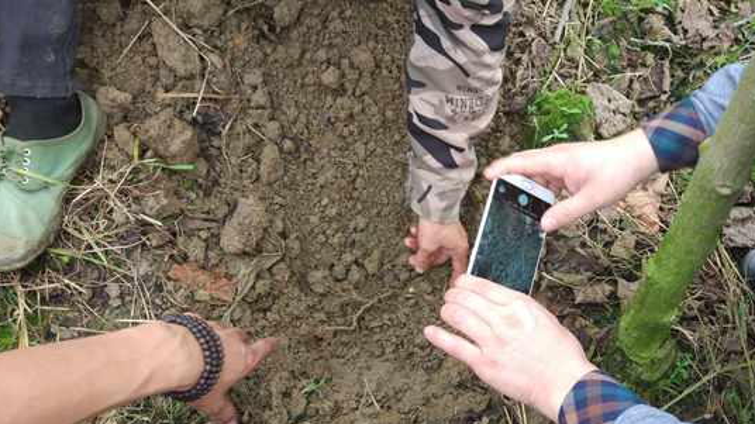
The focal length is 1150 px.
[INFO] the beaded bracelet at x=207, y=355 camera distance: 4.1ft
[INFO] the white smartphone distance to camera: 4.2ft
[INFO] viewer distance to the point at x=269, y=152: 4.7ft
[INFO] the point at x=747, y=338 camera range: 4.8ft
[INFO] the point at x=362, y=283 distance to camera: 4.7ft
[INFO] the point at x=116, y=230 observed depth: 4.7ft
